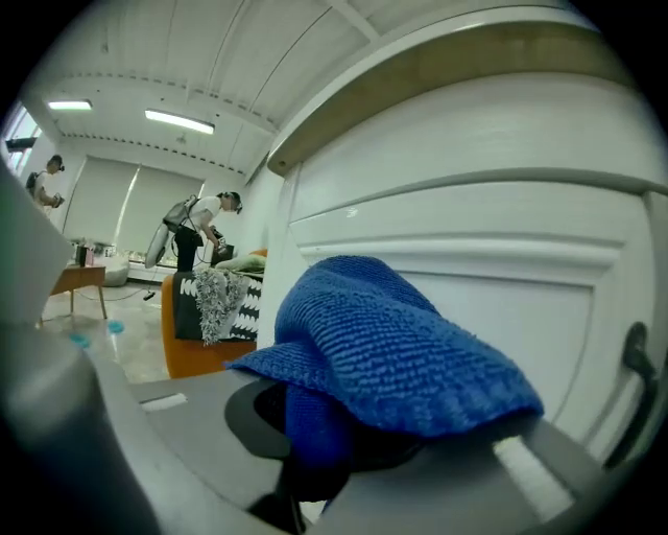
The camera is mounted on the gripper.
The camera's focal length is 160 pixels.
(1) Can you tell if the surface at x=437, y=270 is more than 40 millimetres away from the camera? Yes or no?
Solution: Yes.
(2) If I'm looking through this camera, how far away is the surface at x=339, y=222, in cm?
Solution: About 12.0 centimetres.
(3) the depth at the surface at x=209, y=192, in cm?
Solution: Maybe 264.7 centimetres.
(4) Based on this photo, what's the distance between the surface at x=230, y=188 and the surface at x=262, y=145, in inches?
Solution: Approximately 54.2 inches.
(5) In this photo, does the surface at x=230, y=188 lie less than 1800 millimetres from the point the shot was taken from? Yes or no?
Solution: No.
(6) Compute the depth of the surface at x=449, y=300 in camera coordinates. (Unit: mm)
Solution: It's roughly 65 millimetres from the lens.
